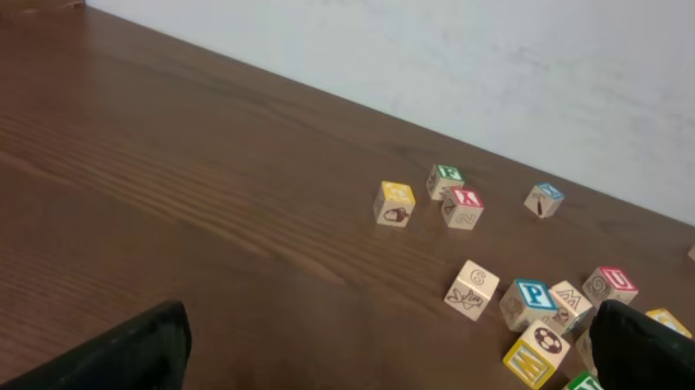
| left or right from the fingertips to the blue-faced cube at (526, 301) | Right |
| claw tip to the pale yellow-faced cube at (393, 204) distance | 29.1 cm |
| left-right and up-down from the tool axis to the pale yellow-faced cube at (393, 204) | Right 0.6 cm; down 11.8 cm |
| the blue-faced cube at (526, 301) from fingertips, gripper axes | Right 11.0 cm; down 15.5 cm; forward 17.7 cm |
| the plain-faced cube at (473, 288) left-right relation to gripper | Right |
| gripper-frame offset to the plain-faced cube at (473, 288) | Right 6.7 cm; down 14.1 cm; forward 17.7 cm |
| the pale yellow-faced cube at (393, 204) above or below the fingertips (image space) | Above |
